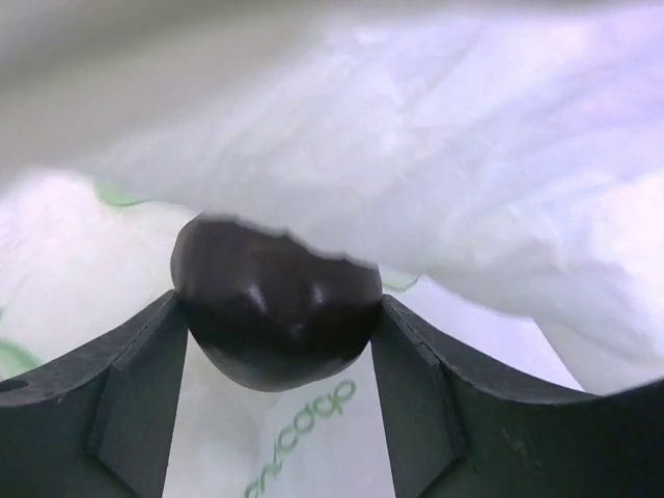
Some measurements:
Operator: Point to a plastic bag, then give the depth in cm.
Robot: (526, 135), 23.9cm
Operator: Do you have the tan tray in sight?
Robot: No.
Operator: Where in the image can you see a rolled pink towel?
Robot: Not visible.
